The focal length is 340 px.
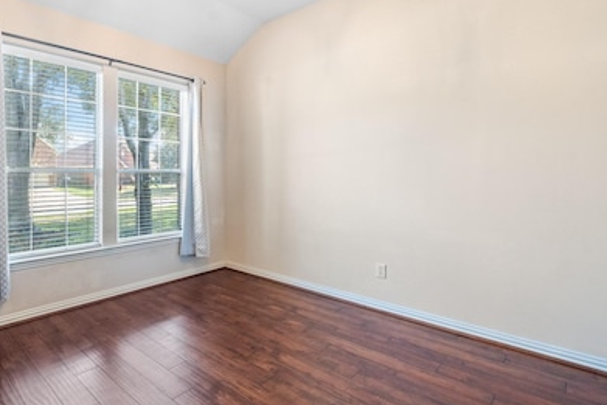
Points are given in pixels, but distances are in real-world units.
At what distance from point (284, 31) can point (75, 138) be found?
2327 mm

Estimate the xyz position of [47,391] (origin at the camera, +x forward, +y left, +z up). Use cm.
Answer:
(169, 138, -100)

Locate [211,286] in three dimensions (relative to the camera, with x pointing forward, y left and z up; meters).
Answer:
(3.49, 1.00, -0.84)

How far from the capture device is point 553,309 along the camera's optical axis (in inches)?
100

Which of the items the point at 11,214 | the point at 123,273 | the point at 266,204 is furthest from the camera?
the point at 266,204

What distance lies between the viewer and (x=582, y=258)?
2457mm

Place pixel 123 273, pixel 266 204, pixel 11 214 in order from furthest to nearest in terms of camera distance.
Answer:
1. pixel 266 204
2. pixel 123 273
3. pixel 11 214

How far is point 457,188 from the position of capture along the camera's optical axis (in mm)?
2771

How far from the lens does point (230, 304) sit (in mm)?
3043

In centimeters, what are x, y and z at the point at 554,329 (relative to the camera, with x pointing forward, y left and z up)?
(256, -149, -76)

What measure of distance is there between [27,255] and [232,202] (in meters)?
2.15

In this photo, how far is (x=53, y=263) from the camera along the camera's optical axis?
256cm

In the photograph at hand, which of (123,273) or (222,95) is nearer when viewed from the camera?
(123,273)

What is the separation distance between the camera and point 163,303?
297cm

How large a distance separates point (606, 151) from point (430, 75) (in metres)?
1.11

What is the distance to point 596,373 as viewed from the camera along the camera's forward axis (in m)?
2.43

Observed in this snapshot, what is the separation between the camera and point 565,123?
2.42 m

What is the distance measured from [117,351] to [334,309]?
5.73ft

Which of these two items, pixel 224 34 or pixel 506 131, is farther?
pixel 224 34

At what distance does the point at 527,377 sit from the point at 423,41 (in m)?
2.31

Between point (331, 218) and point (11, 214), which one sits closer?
point (11, 214)

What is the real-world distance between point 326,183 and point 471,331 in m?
1.56

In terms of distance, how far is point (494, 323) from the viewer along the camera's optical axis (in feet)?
8.97
